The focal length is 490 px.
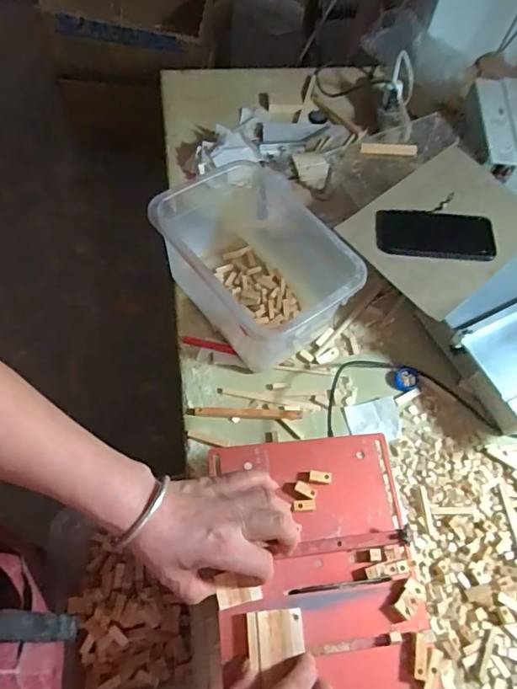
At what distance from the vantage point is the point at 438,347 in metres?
0.721

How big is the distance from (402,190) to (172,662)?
2.307 feet

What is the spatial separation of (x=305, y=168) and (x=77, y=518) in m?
0.646

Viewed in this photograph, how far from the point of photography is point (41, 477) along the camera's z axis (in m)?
0.362

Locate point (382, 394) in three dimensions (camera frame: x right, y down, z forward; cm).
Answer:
(17.6, 7.1, 68.9)

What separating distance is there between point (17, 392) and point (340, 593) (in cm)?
34.0

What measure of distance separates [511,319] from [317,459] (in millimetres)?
337

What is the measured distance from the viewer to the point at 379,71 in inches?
38.83

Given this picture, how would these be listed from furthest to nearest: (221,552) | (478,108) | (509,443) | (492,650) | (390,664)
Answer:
(478,108), (509,443), (492,650), (390,664), (221,552)

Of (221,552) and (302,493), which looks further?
(302,493)

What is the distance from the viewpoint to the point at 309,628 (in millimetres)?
444

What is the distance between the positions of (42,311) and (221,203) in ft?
3.120

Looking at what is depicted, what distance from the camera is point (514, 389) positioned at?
611 mm

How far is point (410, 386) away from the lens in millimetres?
692

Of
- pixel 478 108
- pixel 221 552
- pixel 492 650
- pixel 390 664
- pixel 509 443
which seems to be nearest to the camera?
pixel 221 552

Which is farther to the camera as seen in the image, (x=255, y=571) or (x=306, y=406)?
(x=306, y=406)

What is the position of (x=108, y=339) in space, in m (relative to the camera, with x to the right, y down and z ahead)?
(-0.460, -0.014, 1.490)

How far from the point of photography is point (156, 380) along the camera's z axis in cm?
146.5

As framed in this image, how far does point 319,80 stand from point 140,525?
2.958 ft

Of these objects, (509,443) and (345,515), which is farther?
(509,443)

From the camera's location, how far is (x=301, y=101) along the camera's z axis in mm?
919

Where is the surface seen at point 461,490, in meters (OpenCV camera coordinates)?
(0.262, 0.189, 0.629)

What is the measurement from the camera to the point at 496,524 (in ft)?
2.007
